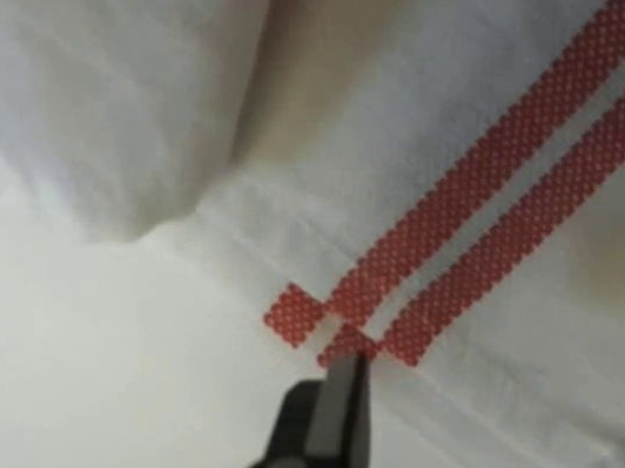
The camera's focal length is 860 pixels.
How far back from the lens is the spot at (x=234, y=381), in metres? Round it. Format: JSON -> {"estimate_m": 0.19}
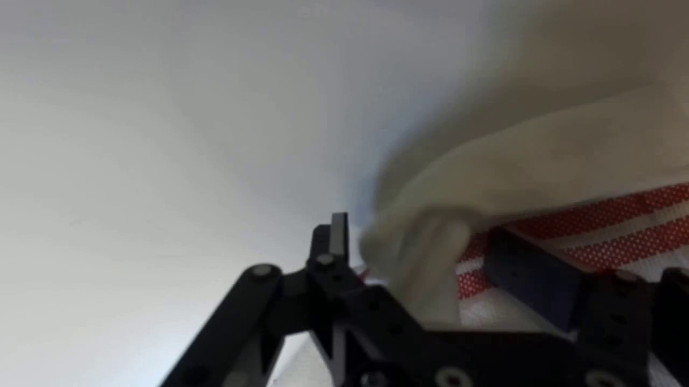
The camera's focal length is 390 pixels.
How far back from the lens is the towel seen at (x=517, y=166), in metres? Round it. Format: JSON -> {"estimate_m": 0.16}
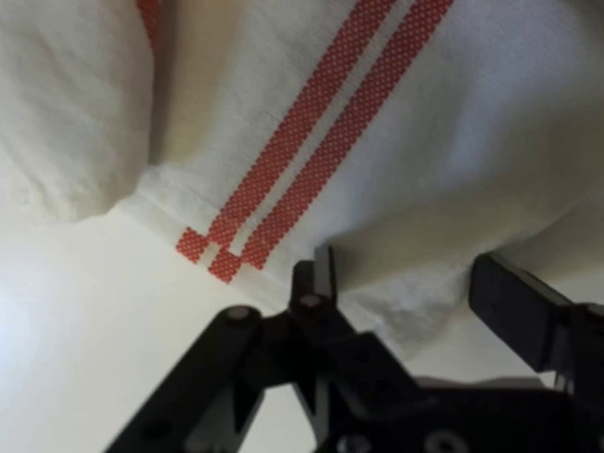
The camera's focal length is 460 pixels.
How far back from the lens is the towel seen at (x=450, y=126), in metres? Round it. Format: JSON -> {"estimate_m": 0.14}
